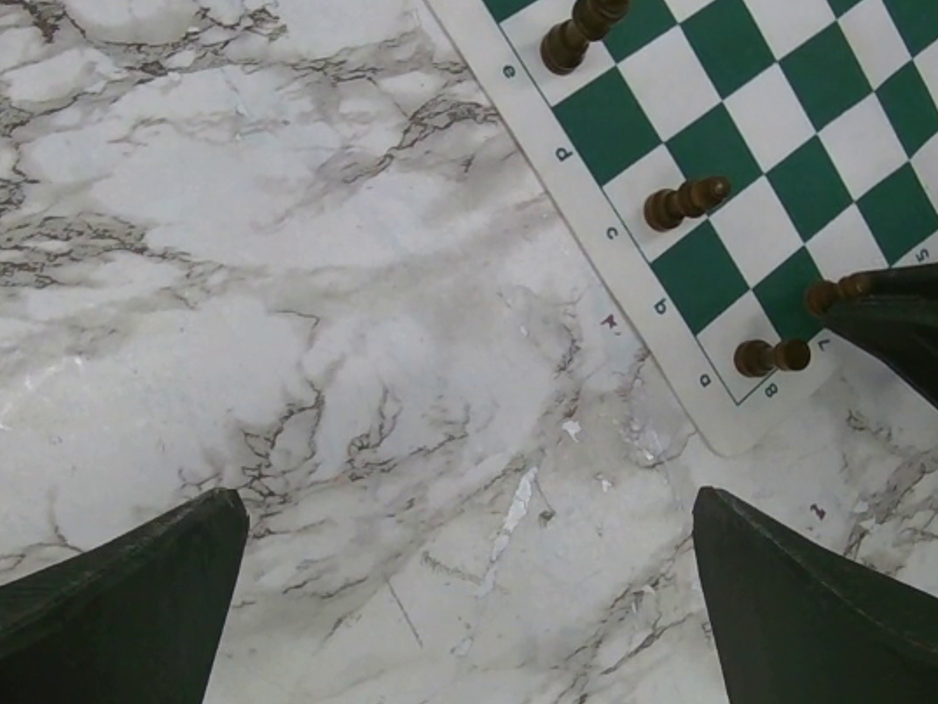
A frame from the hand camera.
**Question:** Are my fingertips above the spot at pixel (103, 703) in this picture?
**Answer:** yes

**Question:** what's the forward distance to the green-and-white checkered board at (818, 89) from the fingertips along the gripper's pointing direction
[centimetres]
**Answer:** 25.3 centimeters

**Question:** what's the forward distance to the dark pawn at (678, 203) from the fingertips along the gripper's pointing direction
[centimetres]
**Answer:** 17.1 centimeters

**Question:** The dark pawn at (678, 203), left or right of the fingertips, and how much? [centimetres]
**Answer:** right: 7.7 centimeters

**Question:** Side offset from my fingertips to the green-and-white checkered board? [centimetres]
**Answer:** right: 15.4 centimeters

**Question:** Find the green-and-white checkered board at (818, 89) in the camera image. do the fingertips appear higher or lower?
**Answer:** lower

